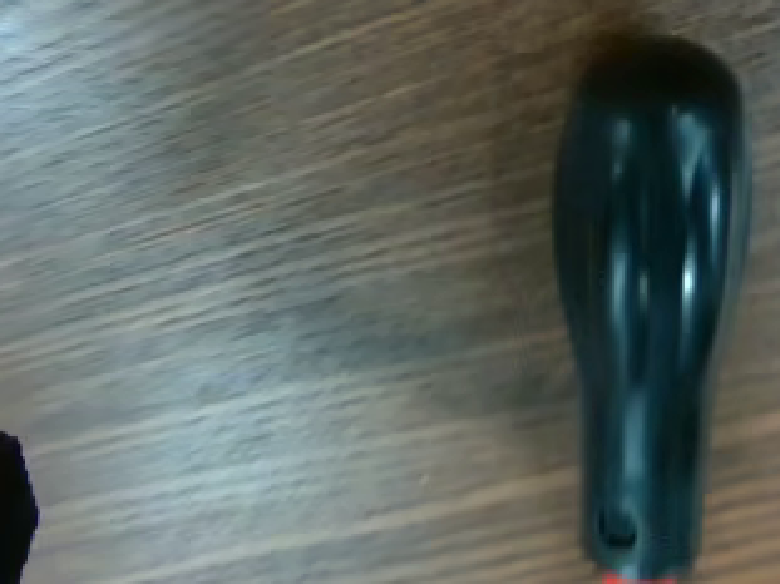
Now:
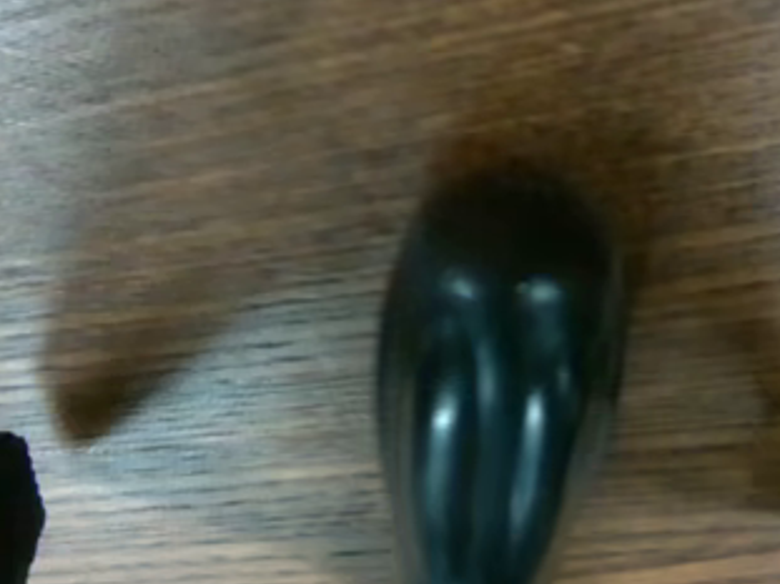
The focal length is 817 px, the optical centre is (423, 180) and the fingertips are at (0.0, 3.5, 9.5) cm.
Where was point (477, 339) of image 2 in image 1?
[639, 173]
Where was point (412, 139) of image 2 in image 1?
[559, 38]
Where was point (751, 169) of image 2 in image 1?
out of view
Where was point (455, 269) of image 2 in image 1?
[614, 119]
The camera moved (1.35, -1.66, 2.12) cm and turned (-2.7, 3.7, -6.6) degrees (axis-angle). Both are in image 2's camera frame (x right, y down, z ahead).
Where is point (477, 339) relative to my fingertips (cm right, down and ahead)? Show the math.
Match in image 1: (639, 173)
Lens distortion: small
Without the rotation = (639, 173) rotated by (2.7, -3.7, 6.6) degrees = (585, 156)
Shift in y = 156 − 339 = -183 px
Pixels from centre = 156 − 180 = -24 px
Depth = (focal length × move down − pixels from centre × move ahead) / shift = (817 × (-1.66) − (-24) × 2.12) / (-183) = (-1356.22 − (-50.88)) / (-183) = -1305.34 / (-183) = 7.1 cm
Right of the camera = (x − centre x) × depth / focal length = (477 − 423) × 7.1 / 817 = 0.5 cm
Down from the camera = (y − centre y) × depth / focal length = (339 − 180) × 7.1 / 817 = 1.4 cm
Offset = (right, down, depth) − fingertips = (0.5, 1.4, 7.1) − (0.0, 3.5, 9.5) = (0.5, -2.1, -2.4) cm
Between the fingers? no
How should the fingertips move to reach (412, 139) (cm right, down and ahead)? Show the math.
Match in image 1: (559, 38)
Lens distortion: small
Without the rotation = (559, 38) rotated by (2.7, -3.7, 6.6) degrees = (524, 13)
Shift in y = 13 − 139 = -126 px
Pixels from centre = 13 − 180 = -167 px
Depth = (focal length × move down − pixels from centre × move ahead) / shift = (817 × (-1.66) − (-167) × 2.12) / (-126) = (-1356.22 − (-354.04)) / (-126) = -1002.18 / (-126) = 8.0 cm
Right of the camera = (x − centre x) × depth / focal length = (412 − 423) × 8.0 / 817 = -0.1 cm
Down from the camera = (y − centre y) × depth / focal length = (139 − 180) × 8.0 / 817 = -0.4 cm
Offset = (right, down, depth) − fingertips = (-0.1, -0.4, 8.0) − (0.0, 3.5, 9.5) = (-0.1, -3.9, -1.5) cm
Between the fingers? no
